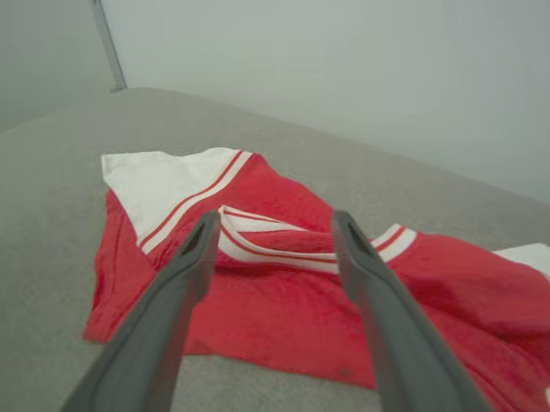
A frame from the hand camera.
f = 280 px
Query: Depth-wise, how much farther is the point at (203, 131) than the point at (137, 214)?
A: 16.6 centimeters B: 8.4 centimeters
Result: A
Query: The point at (128, 222) — depth?
A: 25.9 centimeters B: 56.7 centimeters C: 273.1 centimeters D: 124.5 centimeters
Result: A
Query: What's the z-distance of the point at (43, 138) from the camera?
A: 40.5 centimeters B: 19.5 centimeters
Result: A
Query: For this image, determine the depth of the point at (309, 48).
A: 52.6 centimeters B: 107.5 centimeters
Result: A
Query: Determine the distance from the point at (43, 138) to the point at (153, 177).
A: 41.1 centimeters B: 17.9 centimeters C: 27.1 centimeters
Result: C
Query: Depth estimate for the point at (153, 177), please.
A: 6.1 centimeters B: 2.9 centimeters C: 27.6 centimeters D: 13.0 centimeters
Result: C
